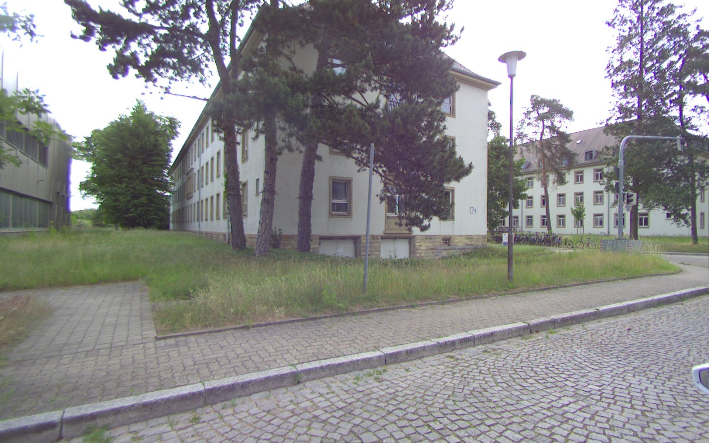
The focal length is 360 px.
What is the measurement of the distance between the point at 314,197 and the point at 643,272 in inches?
576

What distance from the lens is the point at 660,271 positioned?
11981 millimetres

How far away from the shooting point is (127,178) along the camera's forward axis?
140 feet

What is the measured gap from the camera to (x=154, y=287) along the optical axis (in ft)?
23.9

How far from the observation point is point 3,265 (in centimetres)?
869

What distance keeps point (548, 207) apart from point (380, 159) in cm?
5757

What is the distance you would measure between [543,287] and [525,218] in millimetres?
65777

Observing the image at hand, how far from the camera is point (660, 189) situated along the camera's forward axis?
28.0 m

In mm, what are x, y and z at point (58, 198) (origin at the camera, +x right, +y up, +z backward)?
(-26828, 2235, -32702)

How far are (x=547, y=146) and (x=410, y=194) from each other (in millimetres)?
45172

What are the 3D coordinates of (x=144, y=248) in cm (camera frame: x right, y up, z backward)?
(-871, -97, -1492)

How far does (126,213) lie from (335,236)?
31.4 m

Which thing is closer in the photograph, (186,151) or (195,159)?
(195,159)

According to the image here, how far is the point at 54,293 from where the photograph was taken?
7.53 metres

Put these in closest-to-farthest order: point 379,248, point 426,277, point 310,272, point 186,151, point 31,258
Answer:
point 310,272, point 426,277, point 31,258, point 379,248, point 186,151

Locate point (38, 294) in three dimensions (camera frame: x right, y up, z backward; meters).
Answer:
(-6.38, -1.35, -7.29)

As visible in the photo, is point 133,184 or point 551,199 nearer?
point 133,184

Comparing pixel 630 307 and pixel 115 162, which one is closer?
pixel 630 307

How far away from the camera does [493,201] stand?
146 feet

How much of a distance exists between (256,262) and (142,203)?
41.8m

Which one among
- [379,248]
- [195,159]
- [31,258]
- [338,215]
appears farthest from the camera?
[195,159]

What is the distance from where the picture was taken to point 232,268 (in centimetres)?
905

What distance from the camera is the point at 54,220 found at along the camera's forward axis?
101 feet
